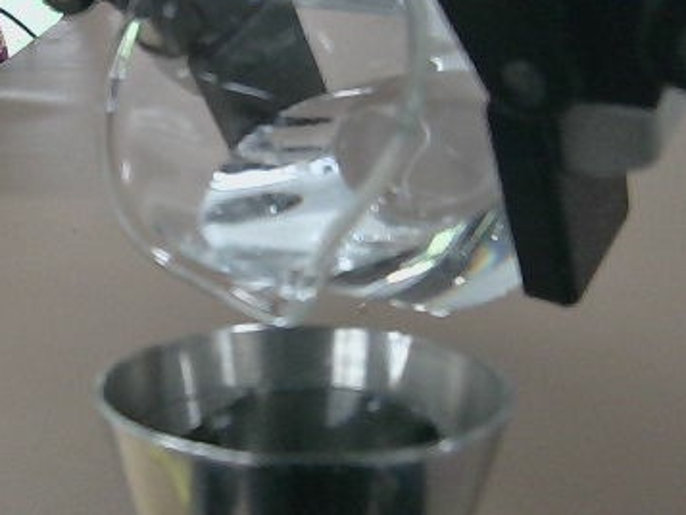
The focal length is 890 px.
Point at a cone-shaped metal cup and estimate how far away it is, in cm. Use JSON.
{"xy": [308, 464], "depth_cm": 12.5}
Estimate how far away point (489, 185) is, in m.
0.139
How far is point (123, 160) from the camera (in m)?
0.164
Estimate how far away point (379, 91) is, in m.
0.141
